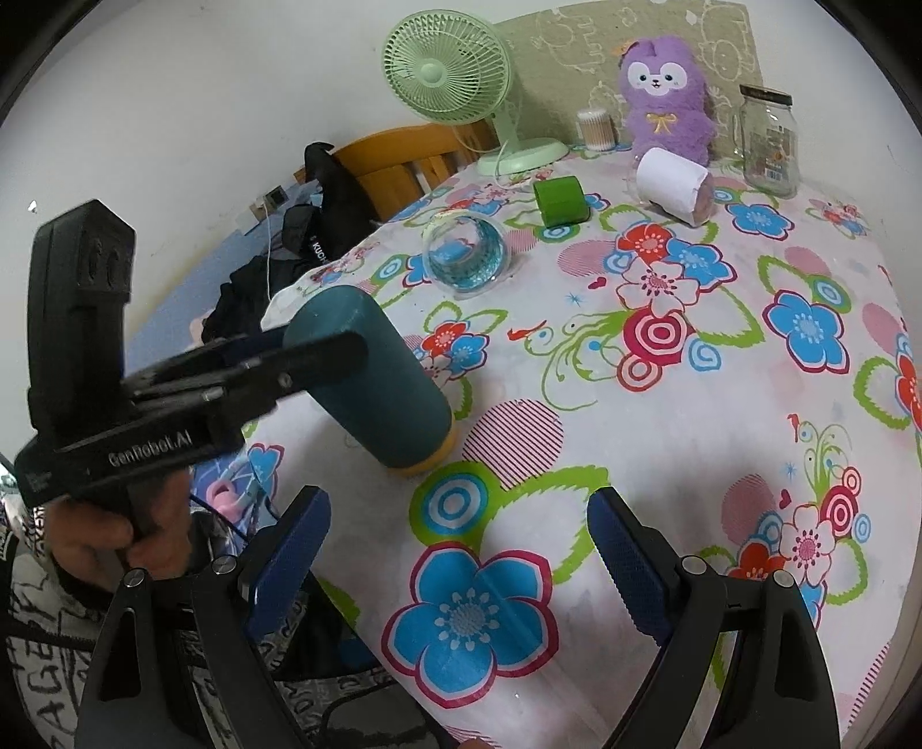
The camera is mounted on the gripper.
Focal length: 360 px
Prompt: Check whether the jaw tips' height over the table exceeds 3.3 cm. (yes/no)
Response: Yes.

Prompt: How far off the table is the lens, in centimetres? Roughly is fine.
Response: 17 cm.

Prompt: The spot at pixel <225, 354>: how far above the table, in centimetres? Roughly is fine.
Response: 12 cm.

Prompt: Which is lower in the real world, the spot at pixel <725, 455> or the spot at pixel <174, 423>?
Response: The spot at pixel <725, 455>.

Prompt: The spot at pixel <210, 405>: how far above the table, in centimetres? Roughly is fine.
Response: 14 cm.

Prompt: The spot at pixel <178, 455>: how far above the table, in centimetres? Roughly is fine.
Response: 13 cm.

